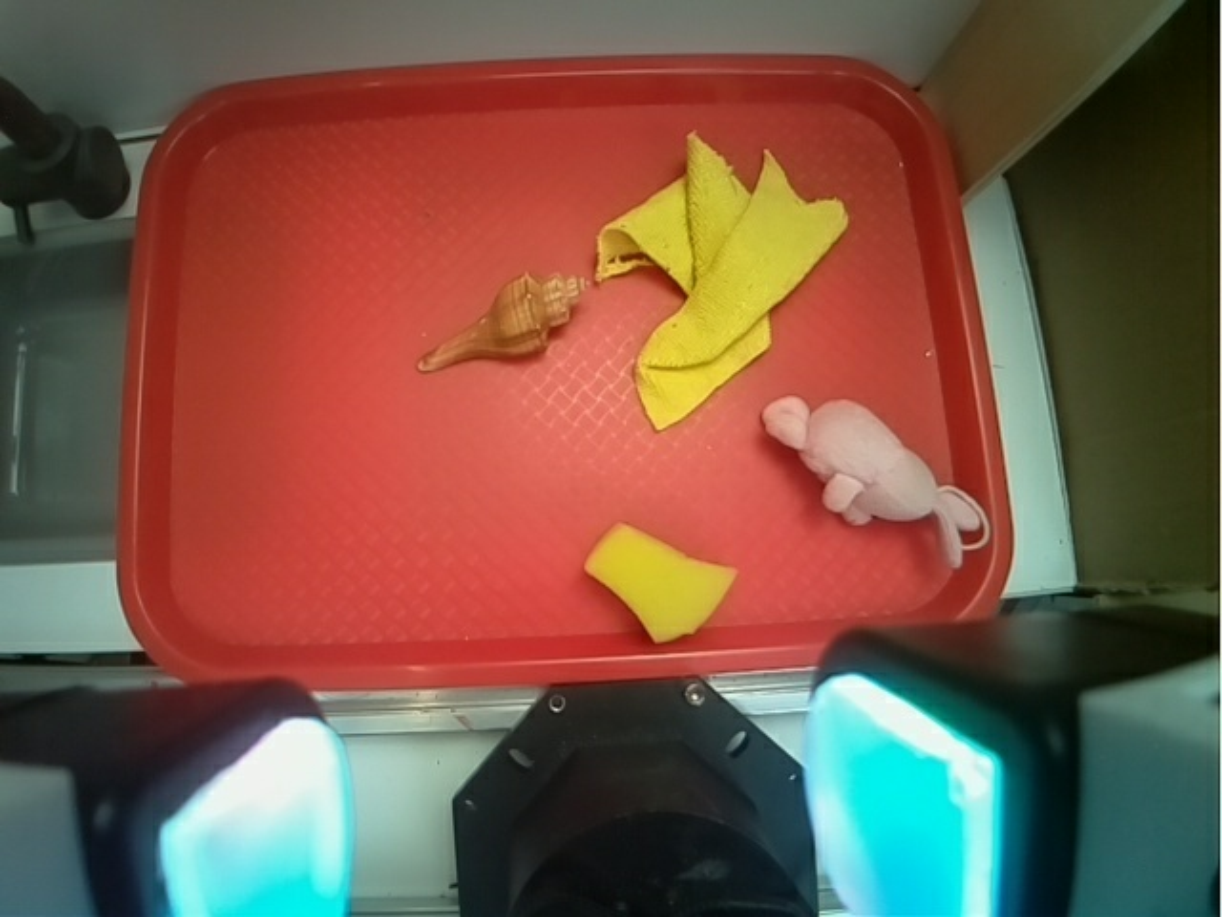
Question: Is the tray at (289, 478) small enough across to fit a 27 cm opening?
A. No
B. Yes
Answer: A.

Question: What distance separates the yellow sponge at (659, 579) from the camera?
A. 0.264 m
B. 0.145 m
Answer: A.

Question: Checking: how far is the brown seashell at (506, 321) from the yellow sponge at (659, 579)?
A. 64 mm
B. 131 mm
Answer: B.

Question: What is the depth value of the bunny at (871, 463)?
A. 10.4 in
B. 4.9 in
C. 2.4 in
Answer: A.

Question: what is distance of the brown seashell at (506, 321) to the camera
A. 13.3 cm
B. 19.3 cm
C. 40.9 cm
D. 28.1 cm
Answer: D.

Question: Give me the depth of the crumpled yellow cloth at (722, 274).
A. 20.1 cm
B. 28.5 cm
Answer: B.

